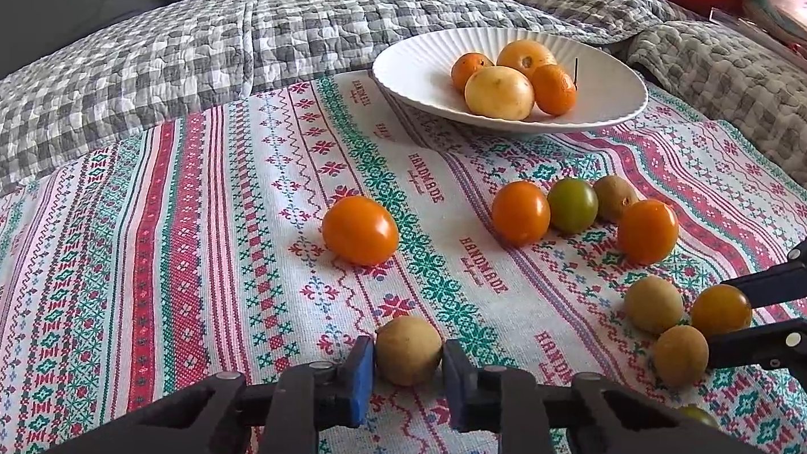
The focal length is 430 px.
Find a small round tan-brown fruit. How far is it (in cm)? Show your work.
Position in the image: (408, 342)
Edges: (404, 386), (411, 316)
Span in the image = sqrt((411 - 404)^2 + (386 - 316)^2) = 70 px
Real span ≈ 2.6 cm
Distance = focal length * real span / span in the image = 430 * 2.6 / 70 = 16.0 cm
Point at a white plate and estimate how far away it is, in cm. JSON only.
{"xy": [414, 67], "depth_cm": 33.3}
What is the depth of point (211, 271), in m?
0.201
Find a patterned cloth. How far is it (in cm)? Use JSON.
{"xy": [170, 257], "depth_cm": 21.0}
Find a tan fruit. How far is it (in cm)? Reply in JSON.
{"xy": [500, 92], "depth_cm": 27.6}
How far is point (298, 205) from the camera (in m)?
0.243
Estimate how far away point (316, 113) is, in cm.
33.1
